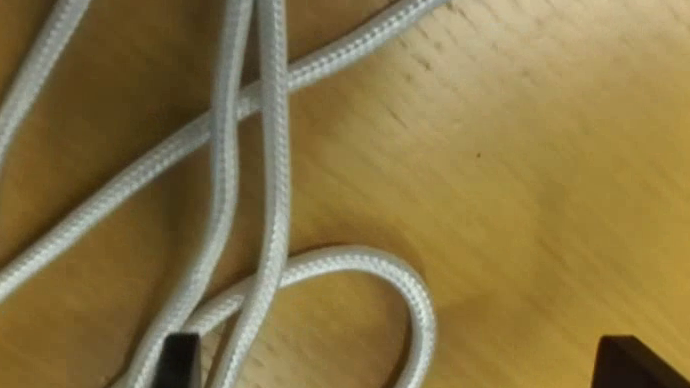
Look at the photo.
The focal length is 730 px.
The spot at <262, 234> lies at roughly 186 mm from the camera.
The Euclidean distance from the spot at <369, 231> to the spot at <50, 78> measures 88 mm.
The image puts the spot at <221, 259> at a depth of 188 mm.
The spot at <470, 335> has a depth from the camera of 203 mm.
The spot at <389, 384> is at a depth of 203 mm.
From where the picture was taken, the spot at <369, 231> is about 193 mm away.
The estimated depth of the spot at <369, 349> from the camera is 199 mm.
